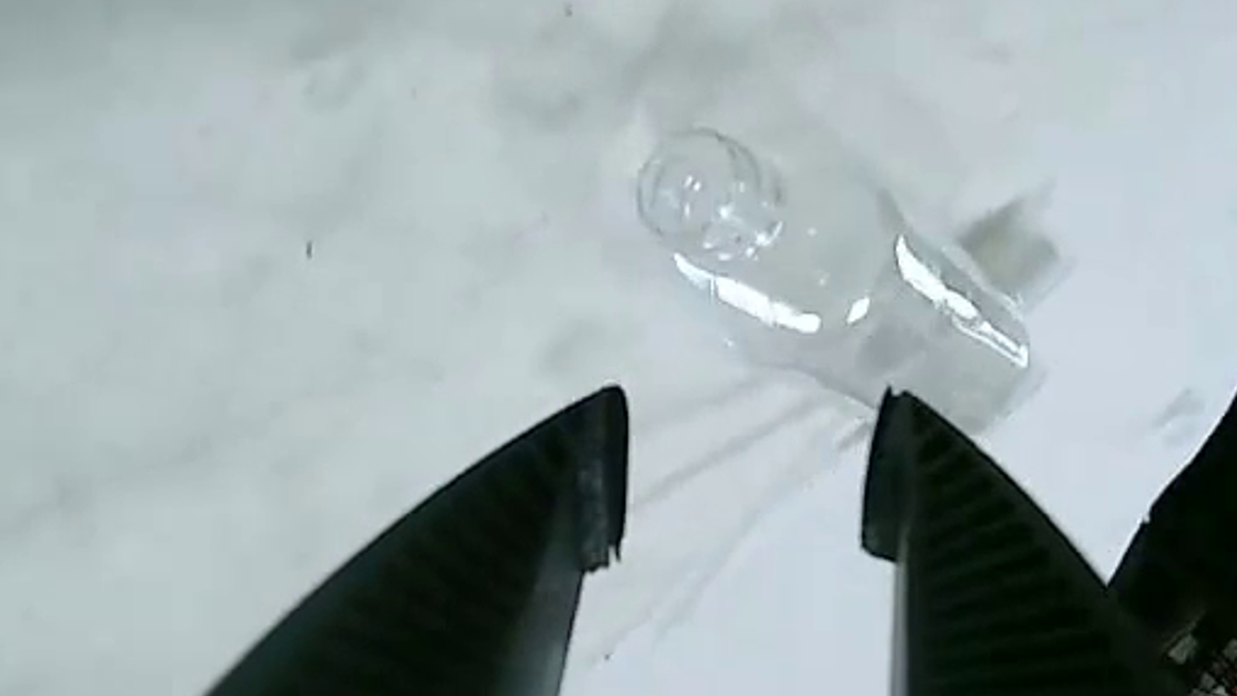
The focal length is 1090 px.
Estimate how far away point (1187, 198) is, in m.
0.320
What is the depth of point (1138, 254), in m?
0.321
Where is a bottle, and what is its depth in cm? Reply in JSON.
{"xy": [829, 288], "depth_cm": 23.4}
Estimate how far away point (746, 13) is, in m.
0.179
